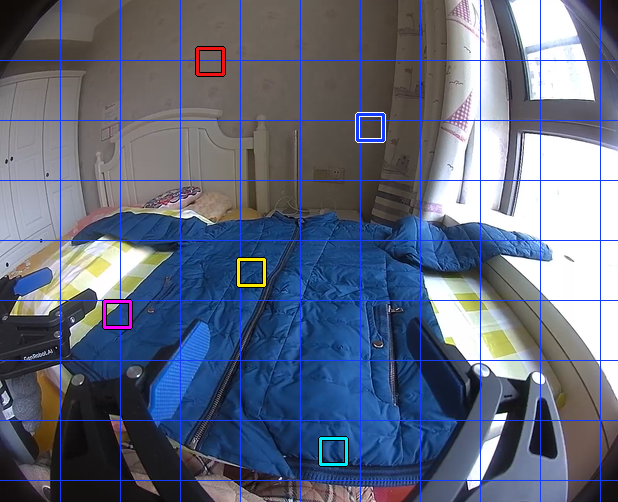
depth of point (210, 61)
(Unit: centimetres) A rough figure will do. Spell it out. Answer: one hundred three centimetres
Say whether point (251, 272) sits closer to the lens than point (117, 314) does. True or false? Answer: false
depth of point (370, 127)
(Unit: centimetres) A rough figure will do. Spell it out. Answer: one hundred sixteen centimetres
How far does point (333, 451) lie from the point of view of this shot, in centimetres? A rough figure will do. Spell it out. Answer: fifteen centimetres
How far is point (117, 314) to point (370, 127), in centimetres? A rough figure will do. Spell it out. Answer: one hundred thirty-four centimetres
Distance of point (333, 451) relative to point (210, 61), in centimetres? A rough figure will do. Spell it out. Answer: one hundred seventy-five centimetres
